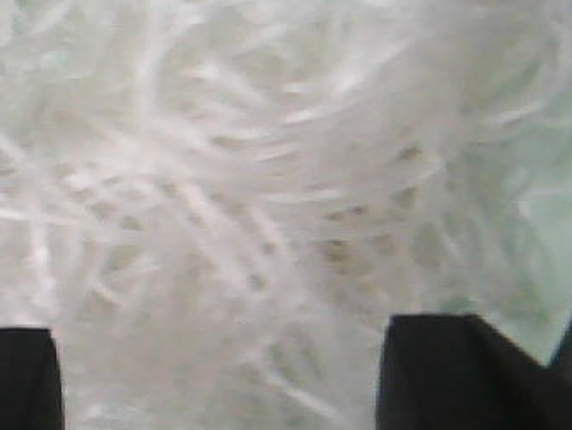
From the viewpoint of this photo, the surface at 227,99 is 0.197 m away.
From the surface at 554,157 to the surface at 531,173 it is 0.007 m.
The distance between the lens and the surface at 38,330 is 0.100 m.
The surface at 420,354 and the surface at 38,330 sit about 0.045 m from each other.
